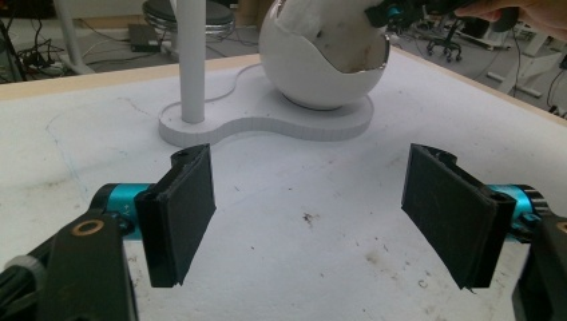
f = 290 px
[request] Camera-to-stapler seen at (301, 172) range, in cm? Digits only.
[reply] no stapler in this image
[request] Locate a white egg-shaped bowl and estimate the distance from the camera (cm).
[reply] (314, 74), 26.3 cm
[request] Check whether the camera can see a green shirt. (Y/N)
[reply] N
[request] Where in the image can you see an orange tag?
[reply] no orange tag in this image
